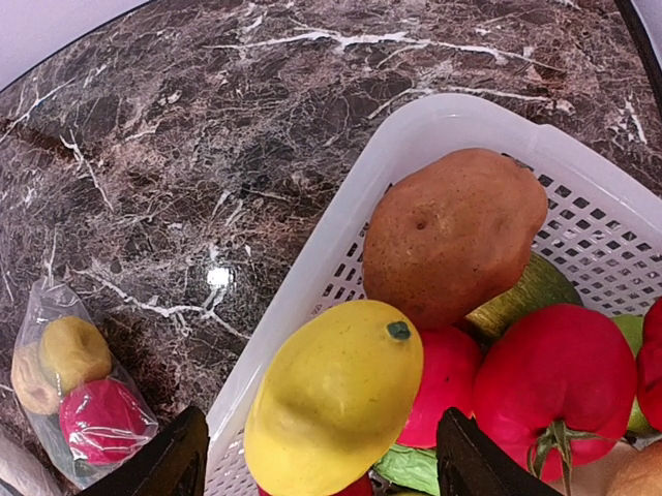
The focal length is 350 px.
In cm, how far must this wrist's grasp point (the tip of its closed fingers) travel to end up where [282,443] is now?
1.9

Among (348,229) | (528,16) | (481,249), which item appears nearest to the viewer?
(481,249)

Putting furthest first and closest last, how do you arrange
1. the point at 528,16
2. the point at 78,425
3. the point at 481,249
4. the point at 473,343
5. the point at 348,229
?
the point at 528,16 > the point at 78,425 > the point at 473,343 > the point at 348,229 > the point at 481,249

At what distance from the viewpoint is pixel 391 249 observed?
0.135m

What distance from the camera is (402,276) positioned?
13.4 cm

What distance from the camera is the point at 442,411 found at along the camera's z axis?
14.7cm

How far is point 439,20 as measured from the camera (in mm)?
249

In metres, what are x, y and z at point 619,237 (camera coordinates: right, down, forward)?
(0.144, -0.006, 0.129)

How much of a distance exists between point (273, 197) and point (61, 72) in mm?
421

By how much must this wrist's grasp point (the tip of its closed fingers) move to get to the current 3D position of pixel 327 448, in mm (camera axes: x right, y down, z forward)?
(1, 10, 4)

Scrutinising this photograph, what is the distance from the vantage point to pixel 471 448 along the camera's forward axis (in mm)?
69

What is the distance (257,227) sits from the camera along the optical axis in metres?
0.267

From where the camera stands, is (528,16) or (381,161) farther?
(528,16)

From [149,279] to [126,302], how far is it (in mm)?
37

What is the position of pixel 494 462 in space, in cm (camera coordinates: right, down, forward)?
(3.8, 4.7, 6.2)

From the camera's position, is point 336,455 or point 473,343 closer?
point 336,455

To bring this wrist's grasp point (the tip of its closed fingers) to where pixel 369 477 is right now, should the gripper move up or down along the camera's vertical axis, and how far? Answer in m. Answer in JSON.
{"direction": "down", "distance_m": 0.088}

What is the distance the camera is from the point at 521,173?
0.403 feet

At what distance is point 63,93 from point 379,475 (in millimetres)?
558

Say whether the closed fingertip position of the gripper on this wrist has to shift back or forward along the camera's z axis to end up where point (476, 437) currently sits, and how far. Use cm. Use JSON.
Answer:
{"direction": "back", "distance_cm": 2.1}

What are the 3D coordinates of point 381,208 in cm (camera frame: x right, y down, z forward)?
(2.4, -1.6, 14.1)

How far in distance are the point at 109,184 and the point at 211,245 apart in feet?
0.489

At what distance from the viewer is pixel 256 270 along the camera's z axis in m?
0.263

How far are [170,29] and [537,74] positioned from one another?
1.226 ft

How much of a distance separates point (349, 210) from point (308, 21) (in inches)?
9.32

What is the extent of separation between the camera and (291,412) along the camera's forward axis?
101 millimetres
